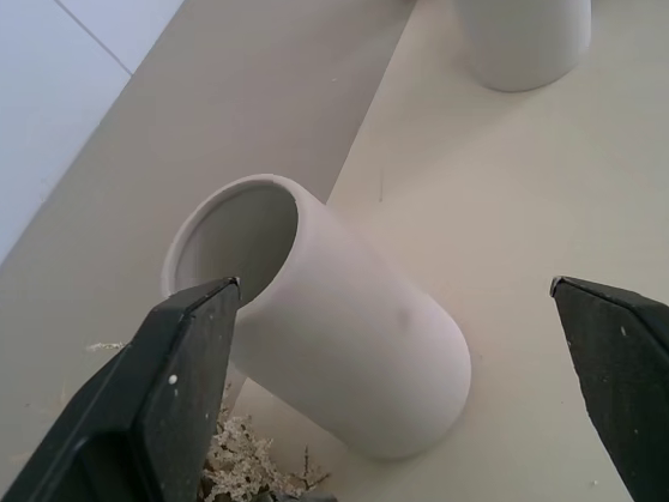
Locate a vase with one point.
x=327, y=319
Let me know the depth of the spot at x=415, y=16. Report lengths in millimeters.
437 millimeters.
